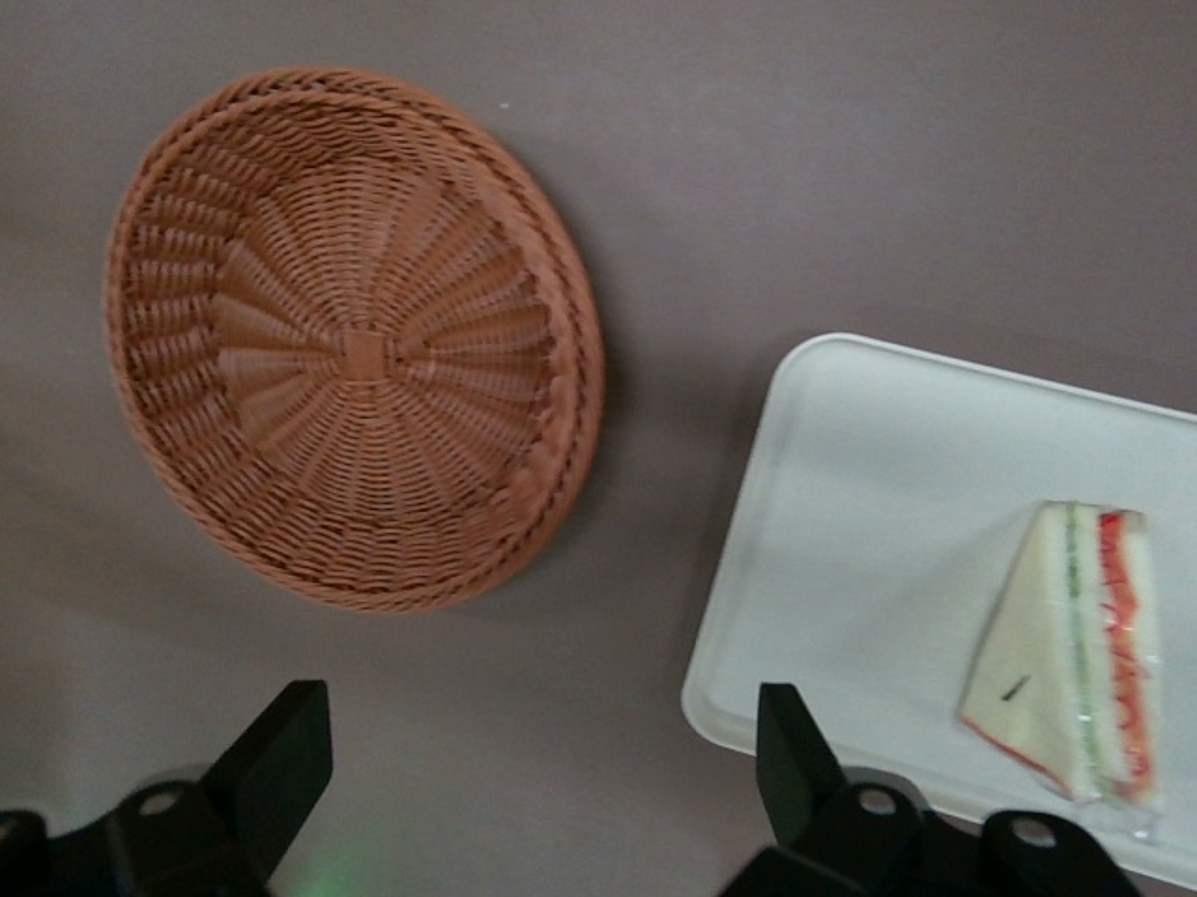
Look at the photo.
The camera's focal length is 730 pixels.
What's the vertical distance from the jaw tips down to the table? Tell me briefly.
The tool tip's height over the table is 0.268 m.
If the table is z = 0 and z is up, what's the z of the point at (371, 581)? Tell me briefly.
The point at (371, 581) is 0.045 m above the table.
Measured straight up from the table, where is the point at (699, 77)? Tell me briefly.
Relative to the table, the height of the point at (699, 77) is 0.000 m.
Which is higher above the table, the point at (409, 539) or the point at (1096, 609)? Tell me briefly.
Of the point at (409, 539) and the point at (1096, 609), the point at (1096, 609) is higher.
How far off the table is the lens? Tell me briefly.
The camera is 0.404 m above the table.
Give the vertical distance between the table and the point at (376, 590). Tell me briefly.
Relative to the table, the height of the point at (376, 590) is 0.050 m.
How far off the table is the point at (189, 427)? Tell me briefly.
The point at (189, 427) is 0.034 m above the table.
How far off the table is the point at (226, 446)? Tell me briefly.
Measured up from the table, the point at (226, 446) is at 0.022 m.
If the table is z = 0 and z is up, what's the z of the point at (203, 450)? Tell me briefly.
The point at (203, 450) is 0.034 m above the table.
